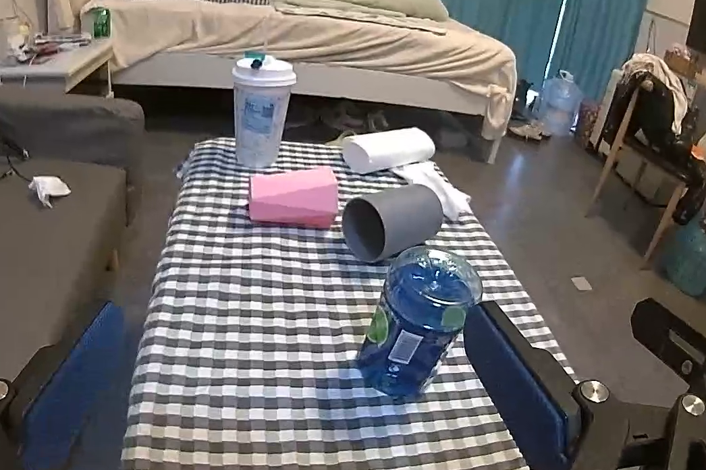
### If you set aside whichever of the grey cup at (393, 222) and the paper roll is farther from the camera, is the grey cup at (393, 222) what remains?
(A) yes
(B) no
(A)

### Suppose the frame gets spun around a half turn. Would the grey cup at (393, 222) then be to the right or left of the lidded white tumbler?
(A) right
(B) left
(B)

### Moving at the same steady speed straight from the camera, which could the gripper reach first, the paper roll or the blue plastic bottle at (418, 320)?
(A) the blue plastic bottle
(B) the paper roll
(A)

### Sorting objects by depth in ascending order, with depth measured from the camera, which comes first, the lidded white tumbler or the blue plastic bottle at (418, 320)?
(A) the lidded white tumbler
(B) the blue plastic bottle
(B)

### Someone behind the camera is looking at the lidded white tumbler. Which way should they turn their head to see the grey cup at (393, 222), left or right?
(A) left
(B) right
(B)

